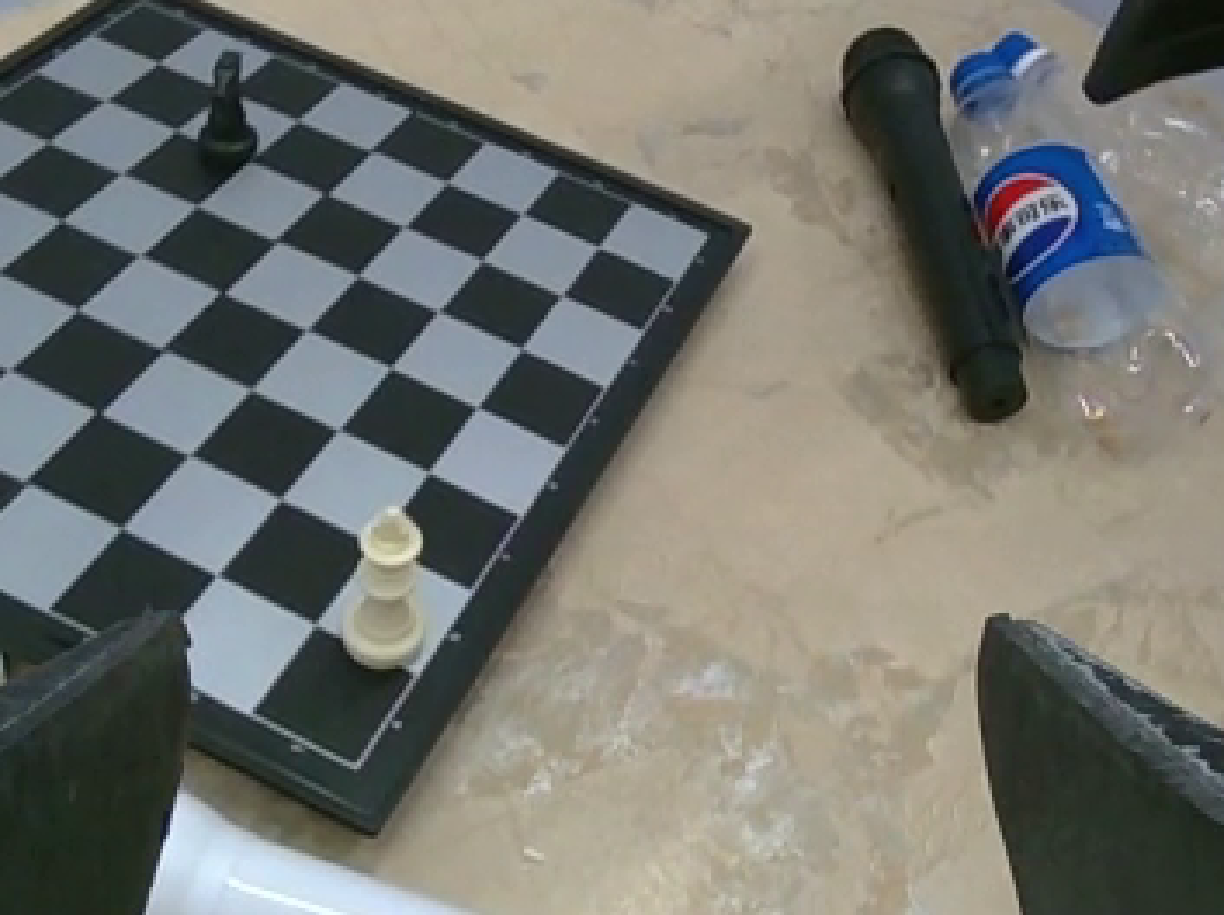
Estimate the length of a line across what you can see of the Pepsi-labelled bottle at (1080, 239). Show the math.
Real size ≈ 5.7 cm
Endpoints: (1005, 277), (1126, 217)
Size in the image = √((1126 - 1005)² + (277 - 217)²) = 135 px
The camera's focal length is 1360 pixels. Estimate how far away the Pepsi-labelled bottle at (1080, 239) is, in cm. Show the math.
Depth = focal length × real size / size in the image = 1360 × 5.7 / 135 = 57.4 cm
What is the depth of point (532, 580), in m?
0.444
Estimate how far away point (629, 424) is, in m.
0.497
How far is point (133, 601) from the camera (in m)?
0.408
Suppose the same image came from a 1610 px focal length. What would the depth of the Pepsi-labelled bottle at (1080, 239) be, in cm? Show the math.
Depth = focal length × real size / size in the image = 1610 × 5.7 / 135 = 68.0 cm
